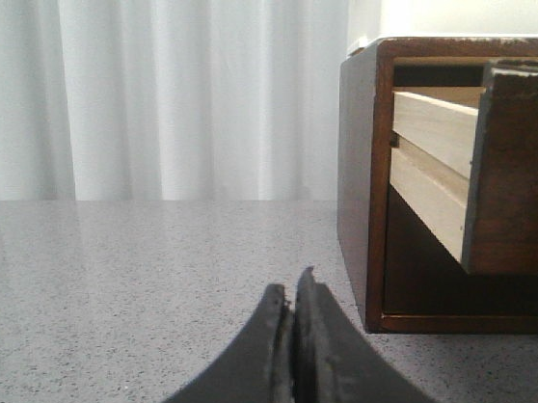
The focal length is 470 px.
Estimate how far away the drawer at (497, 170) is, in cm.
17.5
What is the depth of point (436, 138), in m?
0.230
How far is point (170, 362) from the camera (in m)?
0.319
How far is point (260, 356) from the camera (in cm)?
7.8
